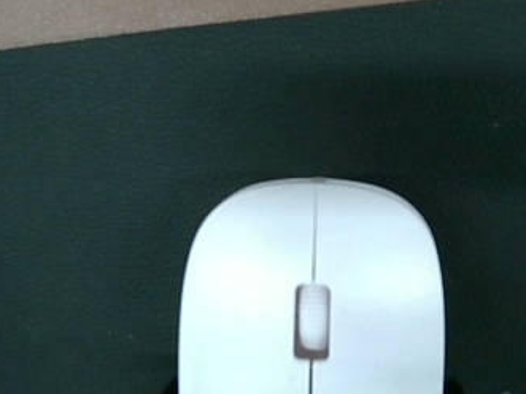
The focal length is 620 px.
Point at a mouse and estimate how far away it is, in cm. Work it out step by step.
Pixel: (310, 310)
Edge pixels: (178, 374), (442, 374)
Size in pixels = 442 − 178 = 264 px
Actual size ≈ 5.8 cm
Depth = focal length × actual size / size in pixels = 620 × 5.8 / 264 = 13.6 cm
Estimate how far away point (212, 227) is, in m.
0.136
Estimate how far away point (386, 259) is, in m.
0.135
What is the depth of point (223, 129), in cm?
15.7
